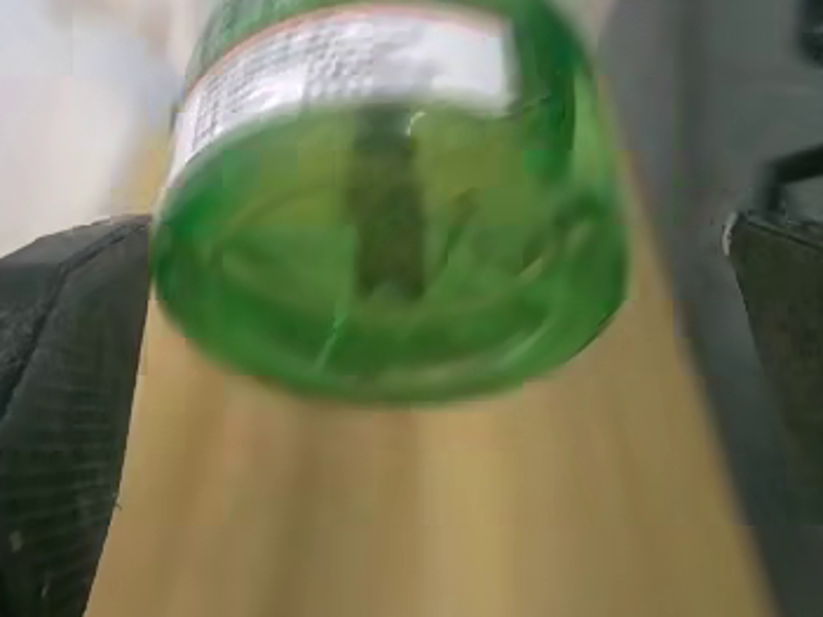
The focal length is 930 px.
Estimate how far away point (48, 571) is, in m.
0.07
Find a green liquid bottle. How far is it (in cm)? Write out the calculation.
Pixel: (296, 268)
Edge pixels: (172, 164), (613, 164)
Size in the image = 613 - 172 = 441 px
Physical size ≈ 4.6 cm
Depth = focal length * physical size / size in the image = 930 * 4.6 / 441 = 9.7 cm
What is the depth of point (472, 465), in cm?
34.0
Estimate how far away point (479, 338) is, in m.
0.10
